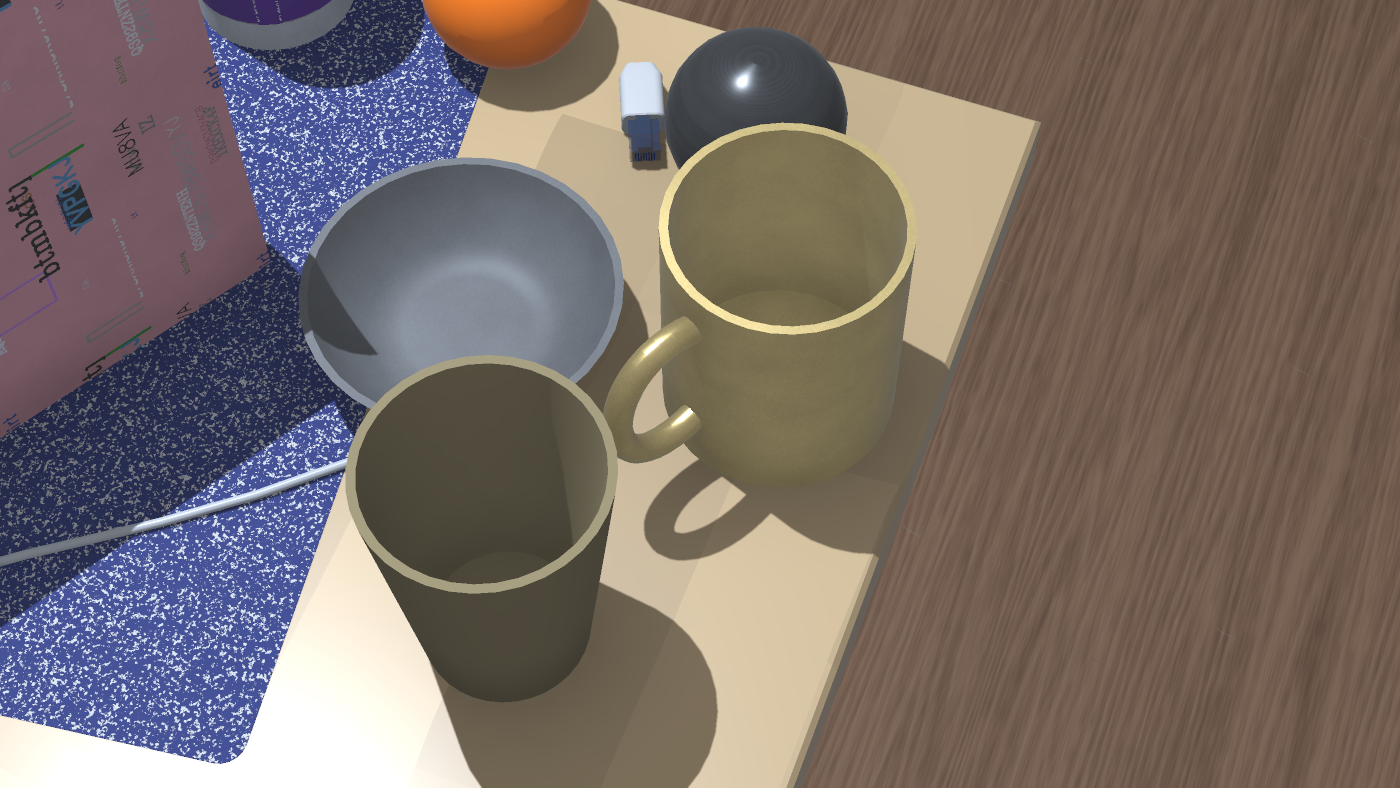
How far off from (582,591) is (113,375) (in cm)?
22.1

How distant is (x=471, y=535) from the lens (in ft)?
2.563

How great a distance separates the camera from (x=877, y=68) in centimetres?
211.4

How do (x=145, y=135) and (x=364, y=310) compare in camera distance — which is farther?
(x=364, y=310)

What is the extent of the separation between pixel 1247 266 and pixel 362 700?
4.523ft

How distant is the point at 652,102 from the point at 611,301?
0.103 meters

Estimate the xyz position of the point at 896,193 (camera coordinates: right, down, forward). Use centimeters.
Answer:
(6.4, -6.5, 75.7)

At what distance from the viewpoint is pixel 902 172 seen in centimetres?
88.0

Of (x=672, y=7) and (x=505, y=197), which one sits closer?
(x=505, y=197)

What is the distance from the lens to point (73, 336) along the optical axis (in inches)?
31.82

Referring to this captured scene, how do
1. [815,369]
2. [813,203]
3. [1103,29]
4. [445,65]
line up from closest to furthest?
[815,369] < [813,203] < [445,65] < [1103,29]

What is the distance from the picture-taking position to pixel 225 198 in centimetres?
81.3

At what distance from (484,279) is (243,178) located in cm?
9.5

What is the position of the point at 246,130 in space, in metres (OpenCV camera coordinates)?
(-0.172, -0.100, 0.890)

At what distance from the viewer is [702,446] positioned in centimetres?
80.7

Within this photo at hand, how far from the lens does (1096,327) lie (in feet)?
6.465

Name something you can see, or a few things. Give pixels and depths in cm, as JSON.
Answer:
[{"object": "mug", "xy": [778, 264], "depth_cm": 83.4}, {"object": "cup", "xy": [488, 513], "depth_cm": 77.5}]

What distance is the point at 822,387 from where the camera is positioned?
2.483 ft
